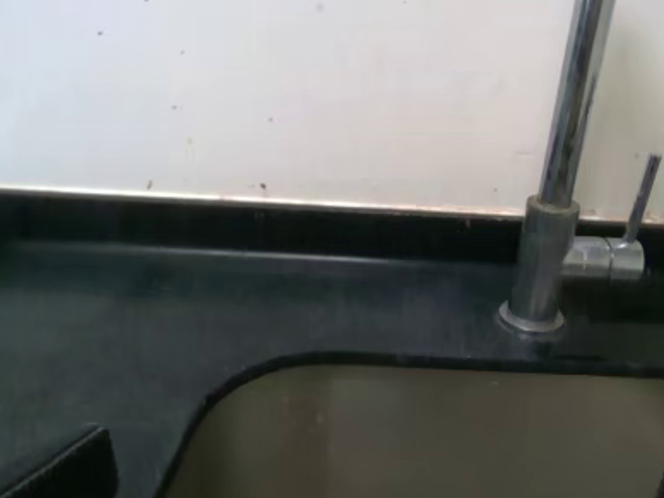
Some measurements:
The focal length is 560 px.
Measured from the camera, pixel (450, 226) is 17.6 in away.
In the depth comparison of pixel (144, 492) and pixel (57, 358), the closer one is pixel (144, 492).
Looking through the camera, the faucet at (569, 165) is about 13.1 in away.
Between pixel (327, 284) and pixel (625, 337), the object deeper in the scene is pixel (327, 284).
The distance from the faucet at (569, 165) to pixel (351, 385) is 7.4 in.
